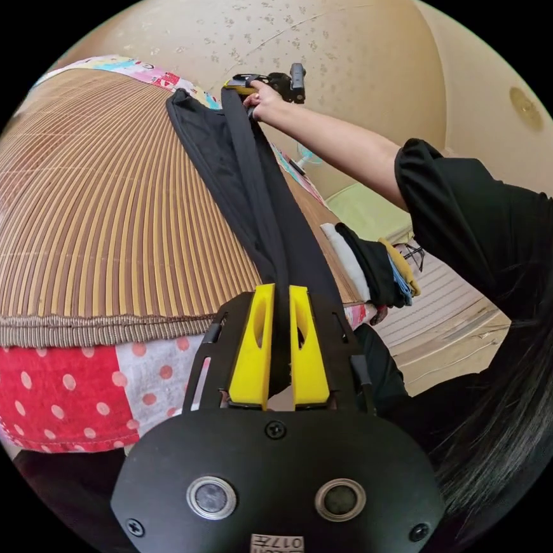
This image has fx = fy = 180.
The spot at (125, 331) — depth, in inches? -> 3.9 in
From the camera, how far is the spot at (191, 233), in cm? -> 19.0 cm
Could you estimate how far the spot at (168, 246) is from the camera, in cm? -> 16.0 cm
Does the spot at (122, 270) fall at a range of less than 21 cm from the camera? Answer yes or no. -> yes
